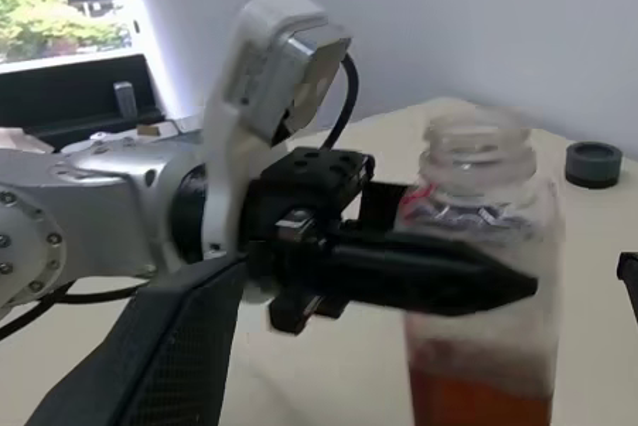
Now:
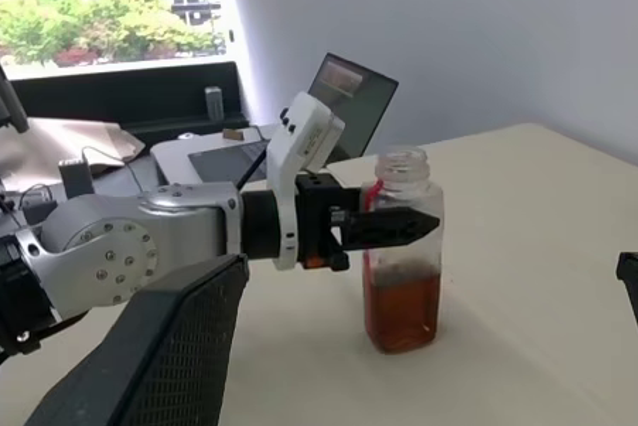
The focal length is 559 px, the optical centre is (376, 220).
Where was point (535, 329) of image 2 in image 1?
hidden
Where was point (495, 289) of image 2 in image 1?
hidden
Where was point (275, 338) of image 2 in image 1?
hidden
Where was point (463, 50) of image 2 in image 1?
[373, 28]
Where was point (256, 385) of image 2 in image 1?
hidden
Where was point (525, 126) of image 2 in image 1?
[439, 100]
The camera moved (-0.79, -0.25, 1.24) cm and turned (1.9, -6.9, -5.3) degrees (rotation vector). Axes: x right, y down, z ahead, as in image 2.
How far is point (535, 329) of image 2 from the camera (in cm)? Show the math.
Same point in image 1: hidden, so can't triangulate
Depth by eye ≈ 45.1 cm
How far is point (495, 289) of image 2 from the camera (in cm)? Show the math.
Same point in image 1: hidden, so can't triangulate
Depth by eye ≈ 49.9 cm
